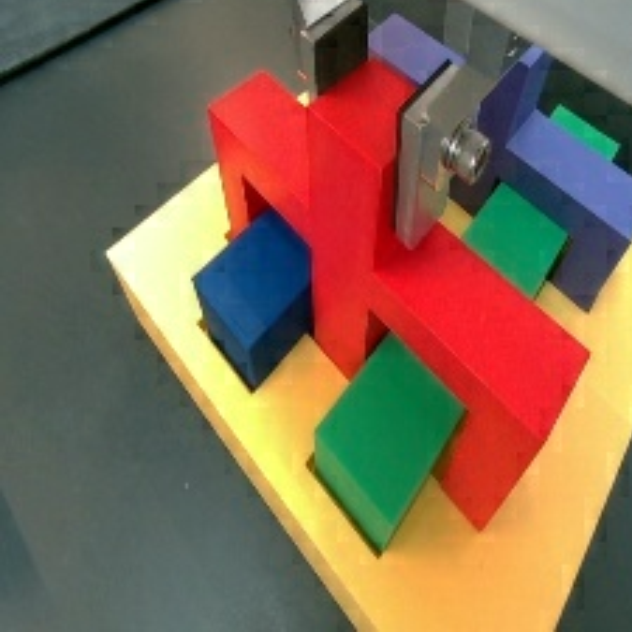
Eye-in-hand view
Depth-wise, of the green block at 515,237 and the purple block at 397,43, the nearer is the green block.
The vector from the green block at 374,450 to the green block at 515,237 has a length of 0.10 meters.
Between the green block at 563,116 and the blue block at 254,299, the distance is 0.19 meters.
